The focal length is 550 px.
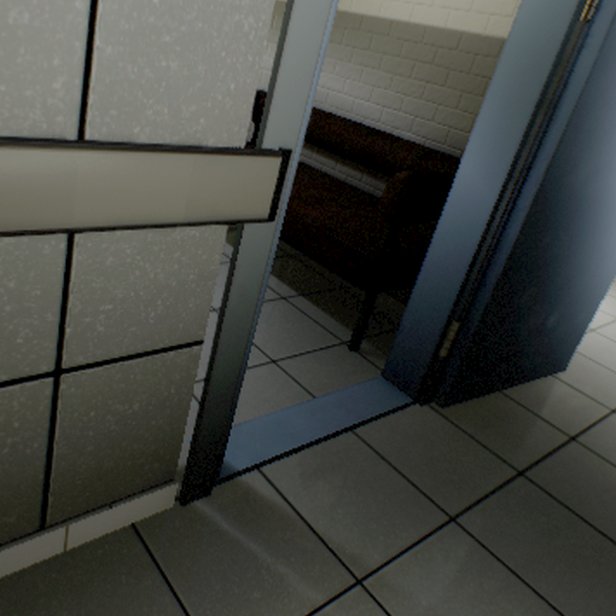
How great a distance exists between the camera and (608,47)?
1989 millimetres

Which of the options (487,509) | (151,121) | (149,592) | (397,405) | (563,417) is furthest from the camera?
(563,417)

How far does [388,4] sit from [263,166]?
8.91 ft

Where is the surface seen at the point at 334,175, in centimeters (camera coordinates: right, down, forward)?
(17, -94, 391)

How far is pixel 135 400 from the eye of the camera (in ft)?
4.69

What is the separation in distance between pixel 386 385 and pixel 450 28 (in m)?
2.05

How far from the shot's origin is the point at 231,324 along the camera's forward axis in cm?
149

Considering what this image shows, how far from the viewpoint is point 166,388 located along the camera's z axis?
4.89ft

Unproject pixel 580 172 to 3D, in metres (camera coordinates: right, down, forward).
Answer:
(1.05, -0.54, 2.31)

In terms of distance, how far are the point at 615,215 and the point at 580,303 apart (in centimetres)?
49

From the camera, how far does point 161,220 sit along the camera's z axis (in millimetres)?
1145

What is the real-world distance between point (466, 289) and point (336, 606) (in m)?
1.33

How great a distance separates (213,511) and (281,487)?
0.27m

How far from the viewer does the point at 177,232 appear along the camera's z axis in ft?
4.11

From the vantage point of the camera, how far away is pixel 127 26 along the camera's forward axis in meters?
0.94

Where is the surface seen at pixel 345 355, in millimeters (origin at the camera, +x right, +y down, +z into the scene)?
(167, 233, 2876)

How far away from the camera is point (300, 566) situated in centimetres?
170

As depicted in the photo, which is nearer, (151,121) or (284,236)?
(151,121)

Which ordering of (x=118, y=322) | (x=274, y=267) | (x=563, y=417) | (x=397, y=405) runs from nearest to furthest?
(x=118, y=322)
(x=397, y=405)
(x=563, y=417)
(x=274, y=267)

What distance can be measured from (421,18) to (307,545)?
9.67 feet

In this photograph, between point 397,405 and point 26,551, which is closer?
point 26,551

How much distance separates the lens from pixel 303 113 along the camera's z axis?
130 cm
